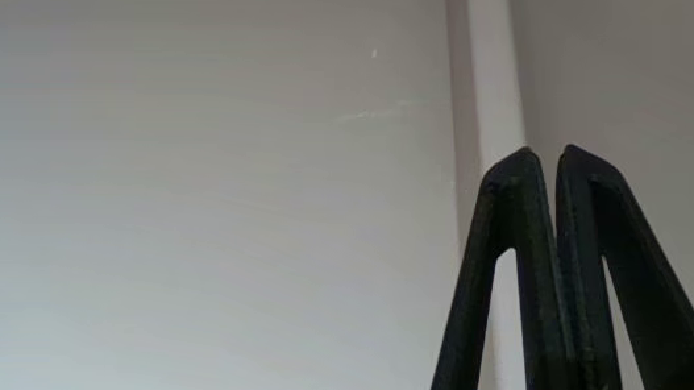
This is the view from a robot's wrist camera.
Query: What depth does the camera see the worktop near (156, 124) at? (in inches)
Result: It's 14in away.
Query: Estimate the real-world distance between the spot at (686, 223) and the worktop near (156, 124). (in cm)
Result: It comes to 24cm.
